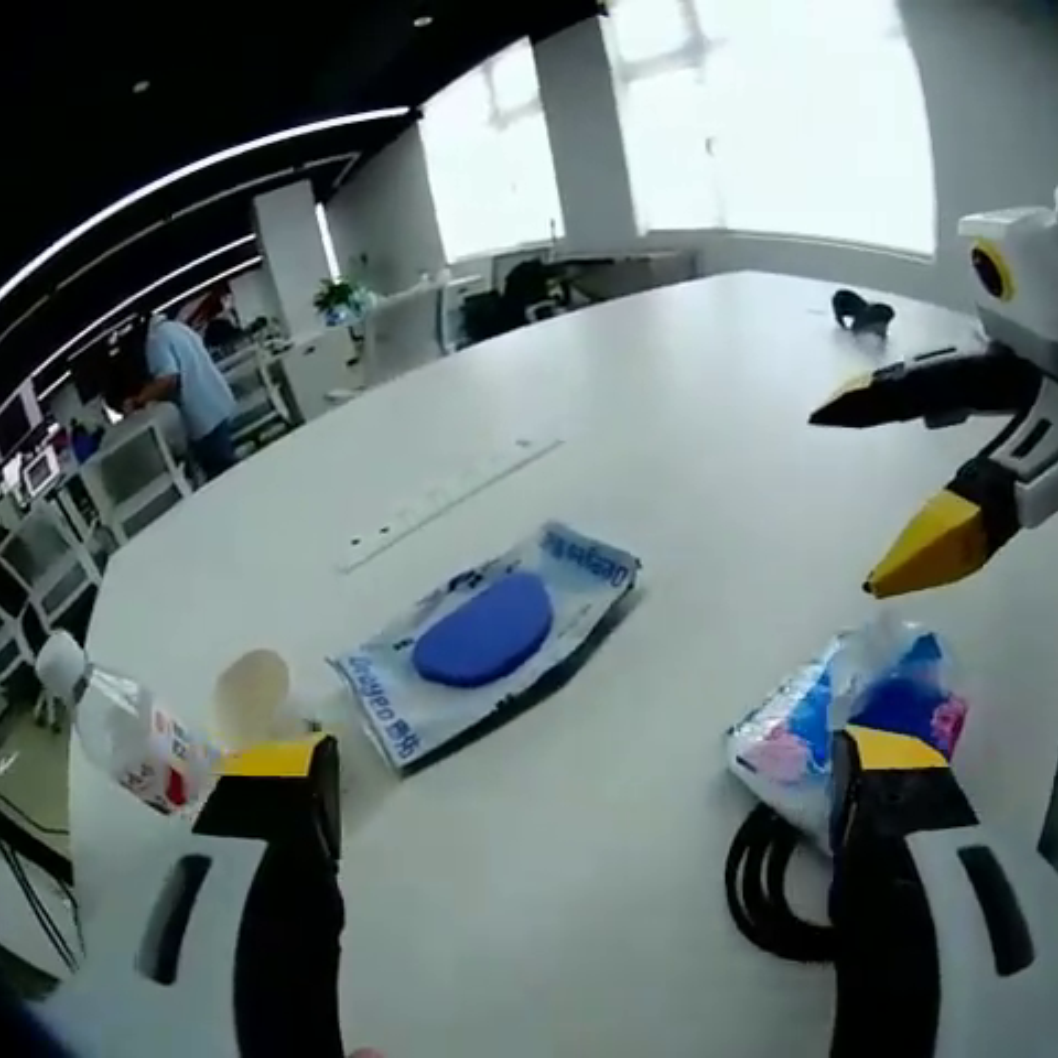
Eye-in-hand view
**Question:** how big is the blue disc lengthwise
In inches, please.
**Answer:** 4.0 inches

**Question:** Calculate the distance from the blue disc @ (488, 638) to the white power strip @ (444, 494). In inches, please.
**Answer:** 9.1 inches

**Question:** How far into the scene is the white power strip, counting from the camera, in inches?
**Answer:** 19.4 inches

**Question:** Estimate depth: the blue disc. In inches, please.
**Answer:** 12.2 inches

